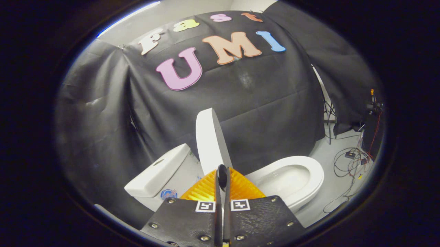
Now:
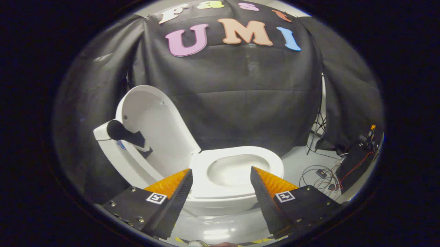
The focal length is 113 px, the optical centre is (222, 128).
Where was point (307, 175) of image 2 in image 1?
[338, 162]
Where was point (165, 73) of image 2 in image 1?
[171, 110]
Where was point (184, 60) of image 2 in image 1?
[187, 93]
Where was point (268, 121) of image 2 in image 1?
[288, 129]
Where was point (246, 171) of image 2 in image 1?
[290, 182]
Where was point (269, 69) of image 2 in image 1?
[268, 79]
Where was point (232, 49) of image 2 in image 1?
[229, 69]
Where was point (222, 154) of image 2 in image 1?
[262, 175]
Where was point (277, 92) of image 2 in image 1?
[284, 99]
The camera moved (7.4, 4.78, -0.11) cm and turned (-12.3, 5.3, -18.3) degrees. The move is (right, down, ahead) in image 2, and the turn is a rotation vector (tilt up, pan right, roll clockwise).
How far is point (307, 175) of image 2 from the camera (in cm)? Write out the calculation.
Match in image 1: (338, 162)
Lens distortion: too large to triangulate
Estimated depth ≈ 67.6 cm
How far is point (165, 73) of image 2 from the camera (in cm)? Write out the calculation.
Match in image 1: (171, 110)
Lens distortion: too large to triangulate
Estimated depth ≈ 62.2 cm
